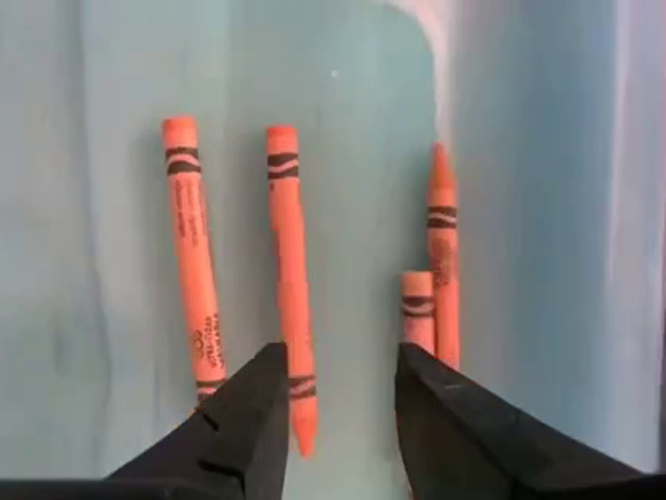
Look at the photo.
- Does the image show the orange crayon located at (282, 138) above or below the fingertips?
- In the image, the orange crayon located at (282, 138) is above the fingertips.
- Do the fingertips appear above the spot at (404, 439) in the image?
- Yes.
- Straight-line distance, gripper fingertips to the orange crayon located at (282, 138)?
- Something like 7.2 cm.
